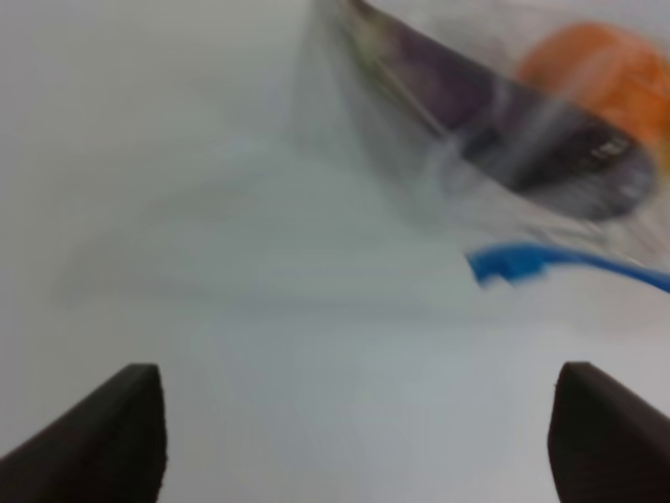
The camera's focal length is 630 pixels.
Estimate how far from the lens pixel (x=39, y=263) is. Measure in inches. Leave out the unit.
8.1
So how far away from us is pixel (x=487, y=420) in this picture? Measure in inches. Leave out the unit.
10.8
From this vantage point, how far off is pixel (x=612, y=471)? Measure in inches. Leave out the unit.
3.9
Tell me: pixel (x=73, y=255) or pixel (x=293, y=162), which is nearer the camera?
pixel (x=73, y=255)
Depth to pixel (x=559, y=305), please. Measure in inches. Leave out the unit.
12.3
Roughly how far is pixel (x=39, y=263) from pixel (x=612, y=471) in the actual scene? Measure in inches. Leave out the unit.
7.0
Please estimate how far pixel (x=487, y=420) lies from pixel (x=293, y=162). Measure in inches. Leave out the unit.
5.4
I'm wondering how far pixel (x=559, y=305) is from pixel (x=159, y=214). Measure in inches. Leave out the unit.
7.7
